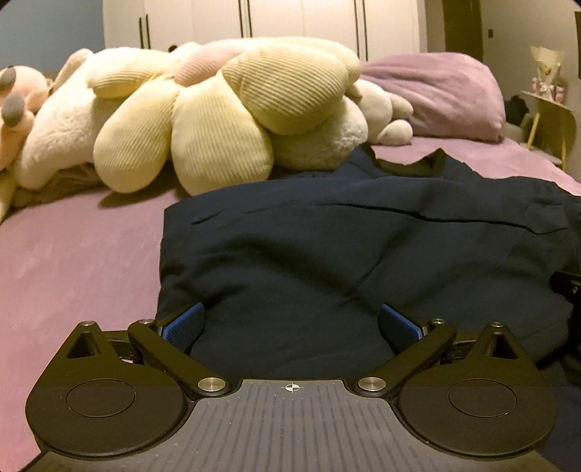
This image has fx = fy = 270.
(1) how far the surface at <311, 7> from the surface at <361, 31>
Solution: 38.4 cm
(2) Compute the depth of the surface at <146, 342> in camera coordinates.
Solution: 7.8 cm
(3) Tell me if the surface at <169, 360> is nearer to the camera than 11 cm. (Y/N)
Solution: Y
